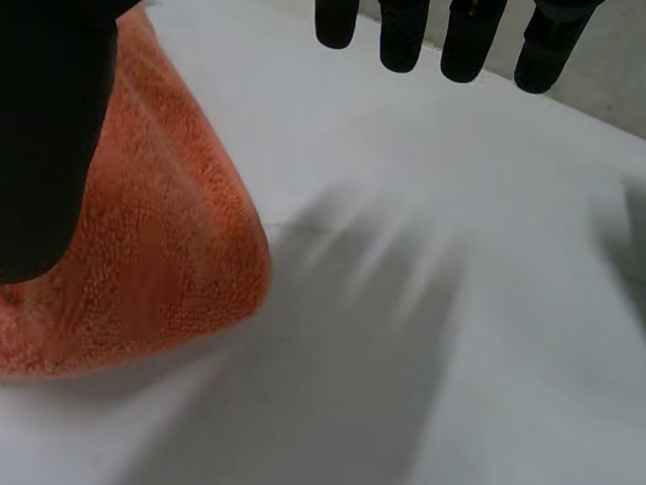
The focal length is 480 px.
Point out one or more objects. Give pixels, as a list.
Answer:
- towel (159, 255)

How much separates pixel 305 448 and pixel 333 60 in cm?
39.0

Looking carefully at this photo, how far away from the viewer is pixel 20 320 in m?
0.136

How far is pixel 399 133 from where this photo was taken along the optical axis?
14.53 inches

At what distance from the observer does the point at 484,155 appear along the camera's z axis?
0.387m

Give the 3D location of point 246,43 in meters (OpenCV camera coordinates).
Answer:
(-0.069, -0.178, 0.425)

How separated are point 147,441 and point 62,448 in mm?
23

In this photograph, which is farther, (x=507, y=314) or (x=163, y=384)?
(x=507, y=314)

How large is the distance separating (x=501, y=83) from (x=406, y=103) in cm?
23.8

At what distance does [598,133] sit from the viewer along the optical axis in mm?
555

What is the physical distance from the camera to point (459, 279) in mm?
249

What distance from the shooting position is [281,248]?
22.8 centimetres

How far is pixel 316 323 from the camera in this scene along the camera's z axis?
0.652ft

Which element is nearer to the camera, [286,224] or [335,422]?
[335,422]

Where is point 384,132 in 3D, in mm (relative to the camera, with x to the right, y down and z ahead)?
(46, -83, 362)

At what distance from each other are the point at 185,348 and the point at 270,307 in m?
0.040

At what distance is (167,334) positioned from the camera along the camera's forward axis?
0.162 m

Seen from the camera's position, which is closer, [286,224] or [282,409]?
[282,409]
